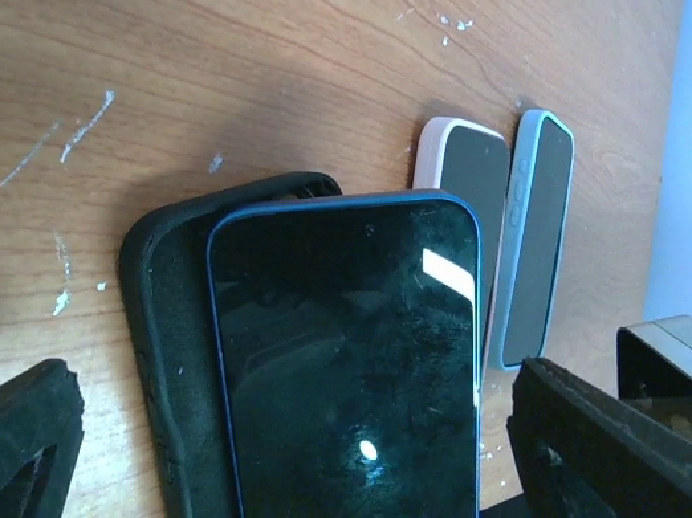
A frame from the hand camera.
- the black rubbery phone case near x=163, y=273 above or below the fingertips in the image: above
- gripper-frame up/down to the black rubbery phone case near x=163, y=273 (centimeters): up 0.3
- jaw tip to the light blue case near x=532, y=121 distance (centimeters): 25.0
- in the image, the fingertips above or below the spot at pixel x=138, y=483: above
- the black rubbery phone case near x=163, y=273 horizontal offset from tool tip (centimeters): left 3.2
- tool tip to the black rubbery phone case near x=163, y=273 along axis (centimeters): 3.5
